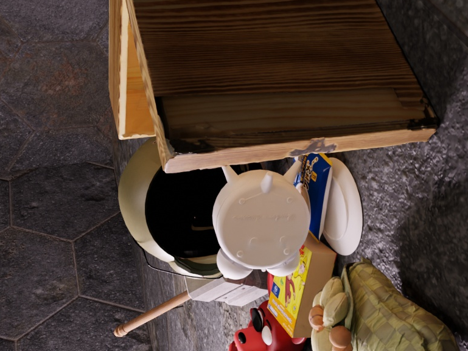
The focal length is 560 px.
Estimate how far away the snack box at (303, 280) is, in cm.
81.2
